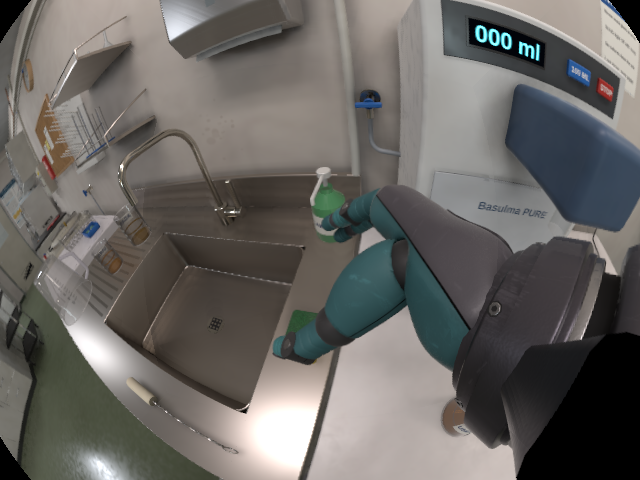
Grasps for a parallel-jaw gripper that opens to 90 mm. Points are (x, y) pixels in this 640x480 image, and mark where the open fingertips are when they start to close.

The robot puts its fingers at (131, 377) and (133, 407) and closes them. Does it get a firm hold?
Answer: No

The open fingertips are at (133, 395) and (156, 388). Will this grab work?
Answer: Yes

